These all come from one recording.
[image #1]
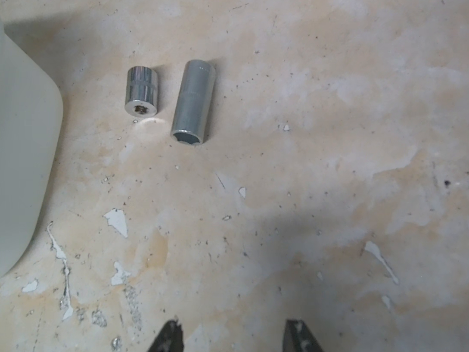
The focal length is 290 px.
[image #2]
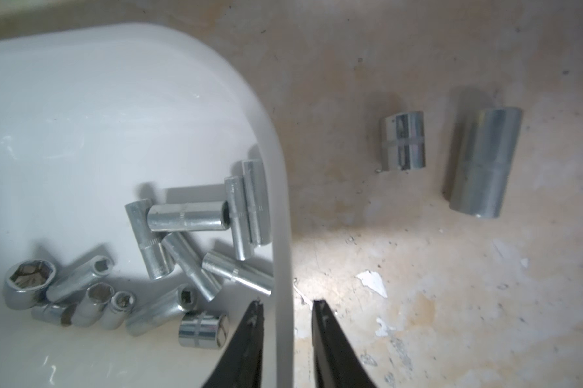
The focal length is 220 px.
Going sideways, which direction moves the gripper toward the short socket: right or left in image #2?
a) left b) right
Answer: a
